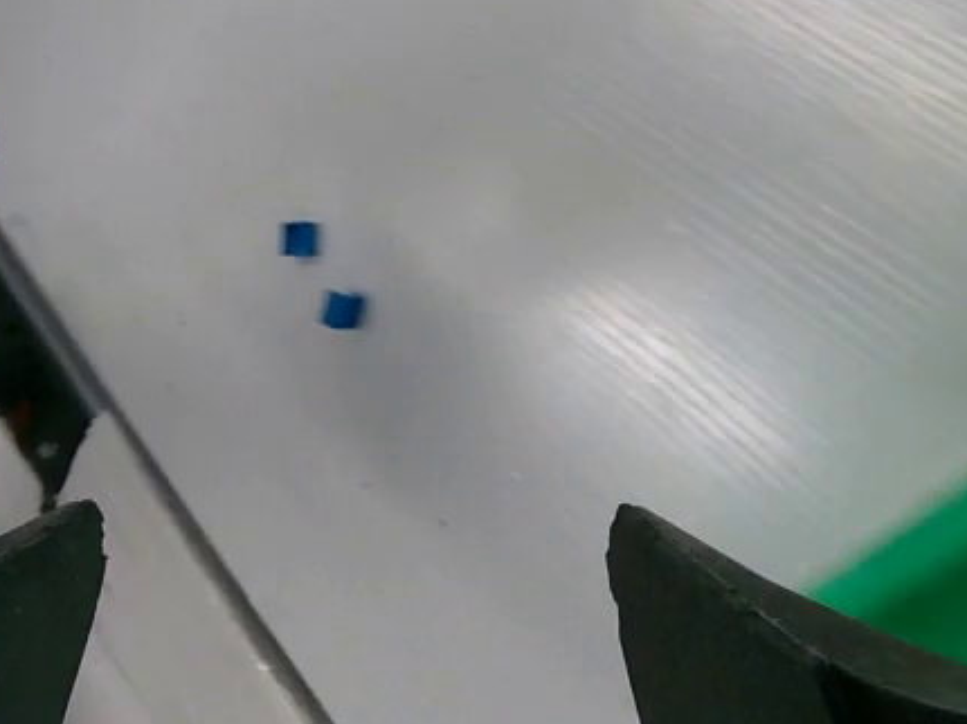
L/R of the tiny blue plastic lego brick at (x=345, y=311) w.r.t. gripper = left
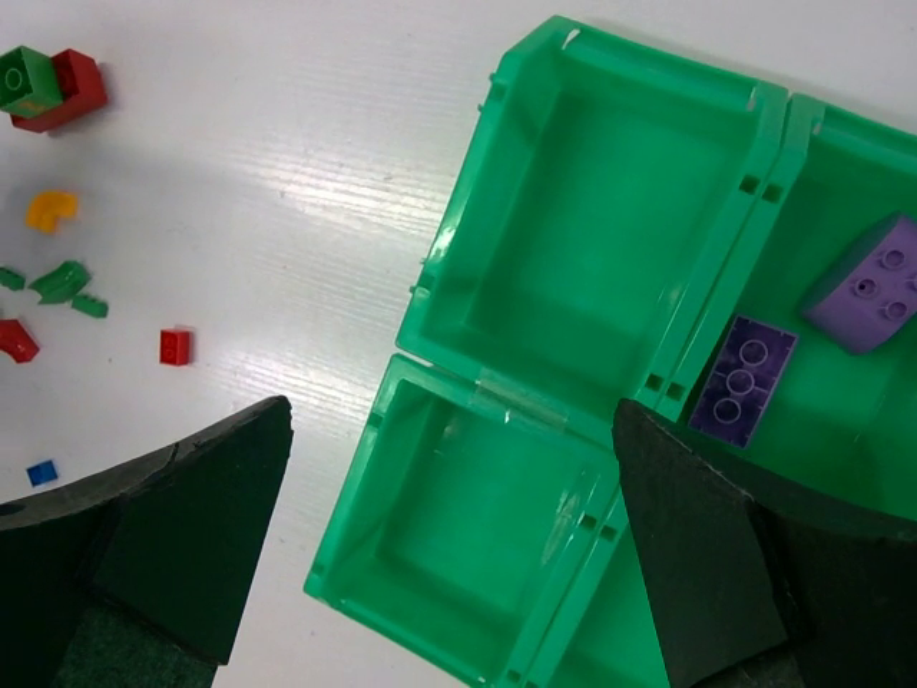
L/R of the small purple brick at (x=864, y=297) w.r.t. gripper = right
